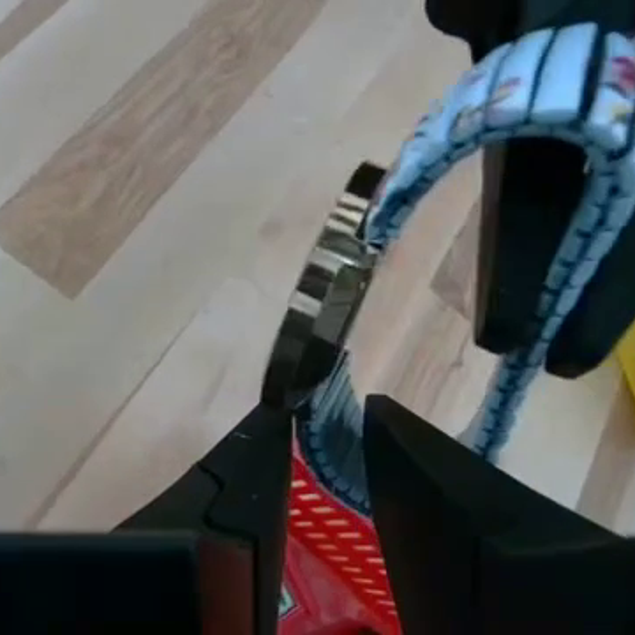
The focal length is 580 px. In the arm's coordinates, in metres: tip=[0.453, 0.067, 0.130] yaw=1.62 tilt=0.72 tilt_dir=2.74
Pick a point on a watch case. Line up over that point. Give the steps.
Watch case: at (323, 318)
Spot straight below the gripper: (331, 419)
Gap right in the picture ≈ -0.014 m
Gap up in the picture ≈ 0.012 m
Picture right, in the arm's axes = (cos(yaw), sin(yaw)) = (cos(1.62), sin(1.62)) = (-0.049, 0.999)
Picture up, in the arm's axes = (-sin(yaw), cos(yaw)) = (-0.999, -0.049)
Move = gap right × picture right + gap up × picture up = -0.014 × (-0.049, 0.999) + 0.012 × (-0.999, -0.049) = (-0.011, -0.015) m
New position = tip + move = (0.453, 0.067) + (-0.011, -0.015) = (0.442, 0.052) m
Distance to move = √((-0.011)² + (-0.015)²) = 0.019 m
Lined up to begin with (within 0.02 m)? 0.019 < 0.02, so yes
